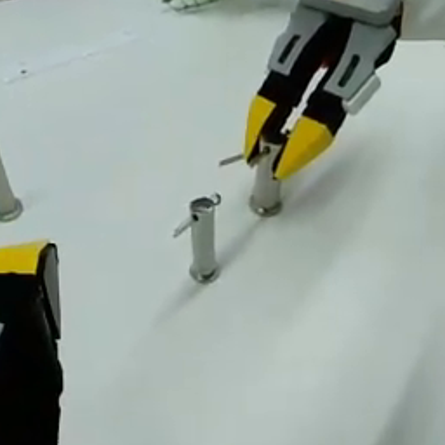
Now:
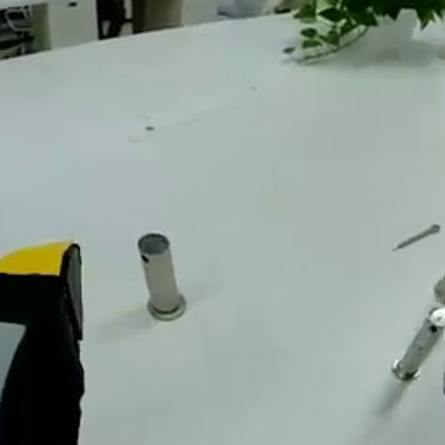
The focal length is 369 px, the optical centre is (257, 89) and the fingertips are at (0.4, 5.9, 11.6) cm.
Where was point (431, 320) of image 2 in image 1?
[193, 211]
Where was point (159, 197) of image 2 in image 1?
[20, 129]
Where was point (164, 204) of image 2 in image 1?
[22, 132]
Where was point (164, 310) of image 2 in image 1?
[3, 211]
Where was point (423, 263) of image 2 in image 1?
[241, 178]
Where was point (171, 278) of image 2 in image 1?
[3, 178]
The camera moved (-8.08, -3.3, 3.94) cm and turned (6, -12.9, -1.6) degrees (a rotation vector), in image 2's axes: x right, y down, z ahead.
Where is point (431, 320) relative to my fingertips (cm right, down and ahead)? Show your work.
Match in image 1: (193, 211)
Lens distortion: too large to triangulate
Estimated depth ≈ 14.2 cm
Right of the camera ≈ 8.7 cm
Down from the camera ≈ 11.5 cm
From the fingertips = (right, down, depth) − fingertips = (8.7, 11.5, 14.2) − (0.4, 5.9, 11.6) = (8.3, 5.6, 2.6) cm
Between the fingers? no
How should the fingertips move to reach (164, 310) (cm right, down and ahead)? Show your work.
Match in image 1: (3, 211)
Lens distortion: too large to triangulate
Estimated depth ≈ 20.7 cm
Right of the camera ≈ -6.2 cm
Down from the camera ≈ 14.7 cm
From the fingertips = (right, down, depth) − fingertips = (-6.2, 14.7, 20.7) − (0.4, 5.9, 11.6) = (-6.6, 8.8, 9.1) cm
Between the fingers? no
